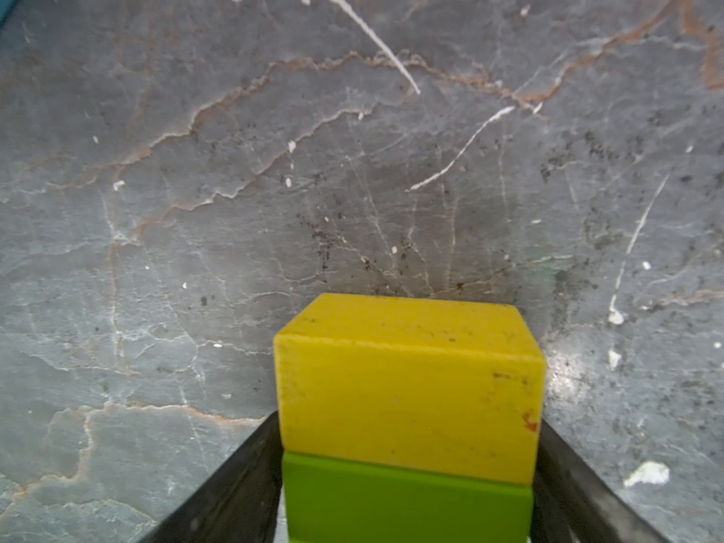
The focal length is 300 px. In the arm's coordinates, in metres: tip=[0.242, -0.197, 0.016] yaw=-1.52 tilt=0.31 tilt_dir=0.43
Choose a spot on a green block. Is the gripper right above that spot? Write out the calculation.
Green block: pixel (406, 498)
Spot straight below the gripper: (400, 430)
Error right in the image ≈ 0.004 m
Error up in the image ≈ 0.003 m
Image right, in the arm's axes = (cos(yaw), sin(yaw)) = (cos(-1.52), sin(-1.52)) = (0.051, -0.999)
Image up, in the arm's axes = (-sin(yaw), cos(yaw)) = (0.999, 0.051)
Move = error right × image right + error up × image up = 0.004 × (0.051, -0.999) + 0.003 × (0.999, 0.051) = (0.003, -0.004) m
Goal = tip + move = (0.242, -0.197) + (0.003, -0.004) = (0.245, -0.201) m
Length of the move = √(0.003² + (-0.004)²) = 0.005 m
Lined up (within 0.02 m)? 0.005 < 0.02, so yes
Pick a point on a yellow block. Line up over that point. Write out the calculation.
Yellow block: pixel (408, 376)
Spot straight below the gripper: (400, 430)
Error right in the image ≈ 0.005 m
Error up in the image ≈ 0.032 m
Image right, in the arm's axes = (cos(yaw), sin(yaw)) = (cos(-1.52), sin(-1.52)) = (0.051, -0.999)
Image up, in the arm's axes = (-sin(yaw), cos(yaw)) = (0.999, 0.051)
Move = error right × image right + error up × image up = 0.005 × (0.051, -0.999) + 0.032 × (0.999, 0.051) = (0.032, -0.003) m
Goal = tip + move = (0.242, -0.197) + (0.032, -0.003) = (0.274, -0.200) m
Length of the move = √(0.032² + (-0.003)²) = 0.032 m
Lined up before the move (within 0.02 m)? 0.032 ≥ 0.02, so no
